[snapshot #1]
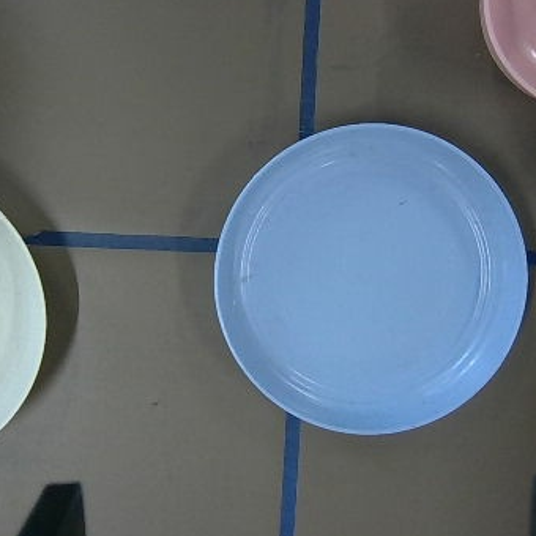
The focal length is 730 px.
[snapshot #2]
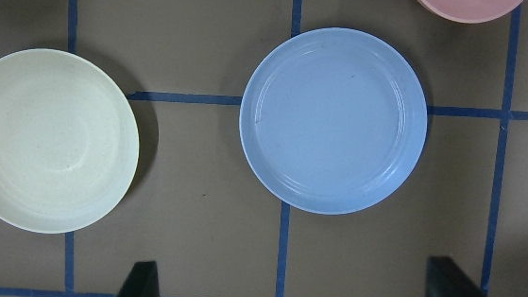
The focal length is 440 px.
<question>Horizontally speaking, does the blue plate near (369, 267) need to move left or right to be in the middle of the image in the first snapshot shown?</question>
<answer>left</answer>
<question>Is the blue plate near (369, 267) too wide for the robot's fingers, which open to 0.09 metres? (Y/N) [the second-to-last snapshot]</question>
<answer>Y</answer>
